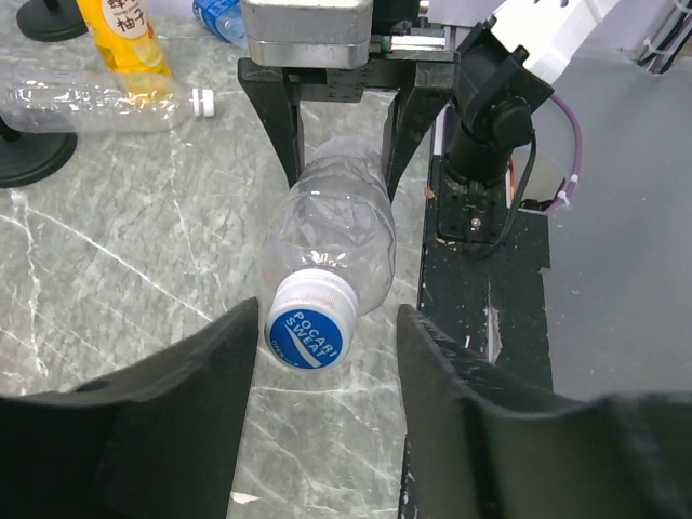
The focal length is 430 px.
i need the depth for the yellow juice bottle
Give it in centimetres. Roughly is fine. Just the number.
44

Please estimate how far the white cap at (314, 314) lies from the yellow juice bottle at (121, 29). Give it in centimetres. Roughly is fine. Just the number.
47

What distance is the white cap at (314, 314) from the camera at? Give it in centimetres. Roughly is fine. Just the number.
13

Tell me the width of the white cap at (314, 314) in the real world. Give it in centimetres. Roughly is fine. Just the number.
3

